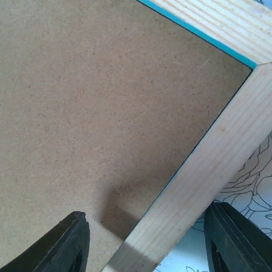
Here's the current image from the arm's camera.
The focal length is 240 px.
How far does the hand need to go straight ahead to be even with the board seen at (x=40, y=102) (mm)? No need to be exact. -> 45 mm from the fingertips.
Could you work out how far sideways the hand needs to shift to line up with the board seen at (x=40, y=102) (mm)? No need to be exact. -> 53 mm to the left to line up with the board seen at (x=40, y=102).
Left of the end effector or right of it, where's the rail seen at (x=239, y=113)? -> The answer is right.
